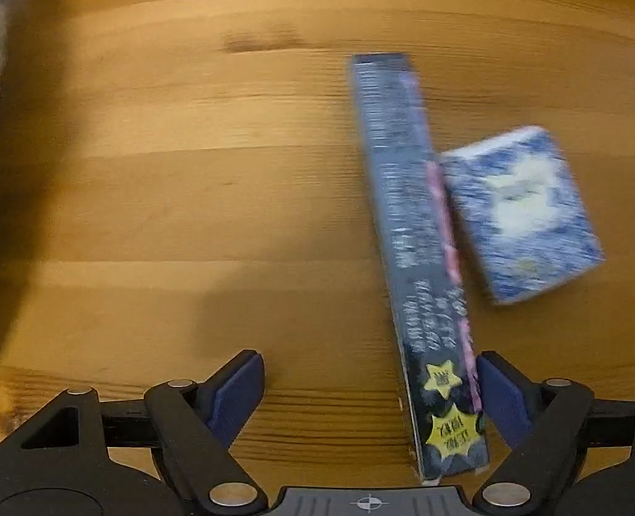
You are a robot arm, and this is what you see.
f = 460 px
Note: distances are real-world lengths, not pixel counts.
point-to-point distance the spot at pixel <621, 497>–the spot at pixel <371, 5>: 0.225 m
distance from the spot at pixel <255, 56> to the spot at pixel <632, 342>: 0.217 m
the spot at pixel <255, 56> observed depth: 0.200 m
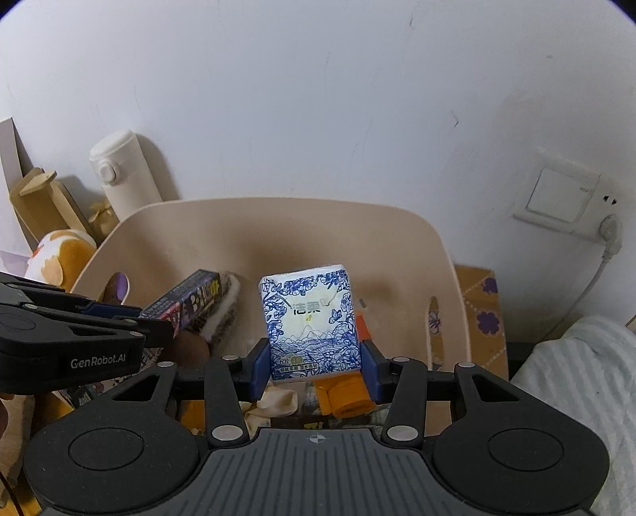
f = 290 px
point-to-point distance the spot at pixel <342, 94>–the spot at pixel <445, 332>: 0.201 m
distance from the spot at pixel <321, 216> to the spot at pixel <353, 181>: 0.065 m
the spot at pixel <445, 332> observed depth: 0.174 m
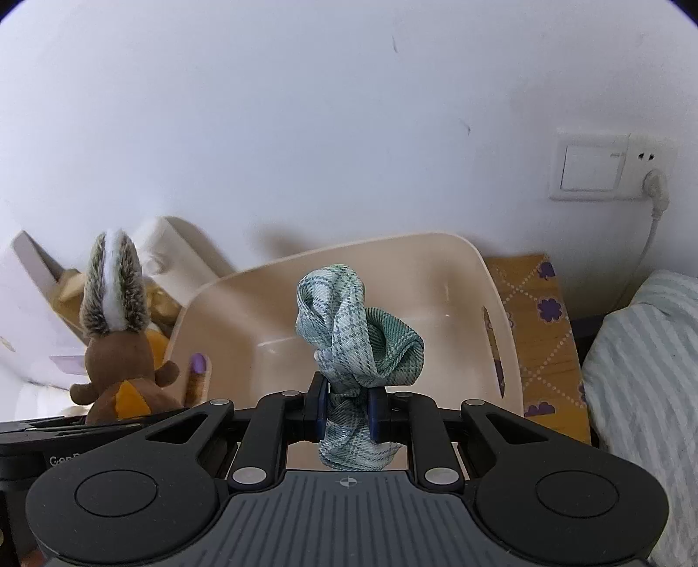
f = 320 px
point-to-point distance the spot at pixel <474, 192>–the spot at pixel <210, 294>: 0.285 m
distance from the spot at pixel <401, 305> to the spot at pixel <359, 216>: 0.111 m
the spot at pixel <525, 531> observed depth: 0.037 m
